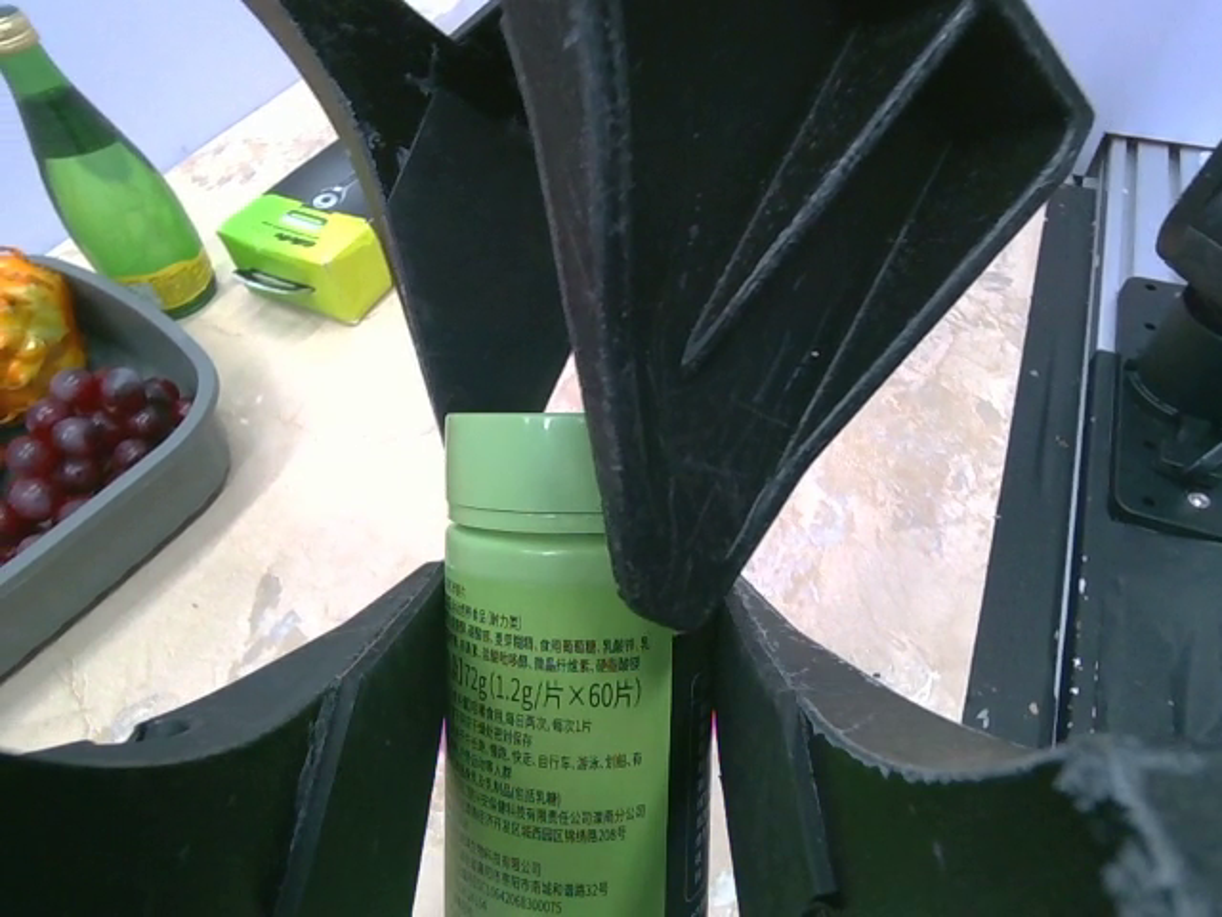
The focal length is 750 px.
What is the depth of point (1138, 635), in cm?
33.8
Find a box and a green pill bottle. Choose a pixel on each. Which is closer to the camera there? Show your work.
Box: at (302, 247), depth ≈ 47.6 cm
Green pill bottle: at (579, 698), depth ≈ 11.3 cm
Compare the depths: 11.3 < 47.6
Closer to the camera: green pill bottle
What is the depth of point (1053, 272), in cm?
51.0
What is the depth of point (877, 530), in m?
0.384
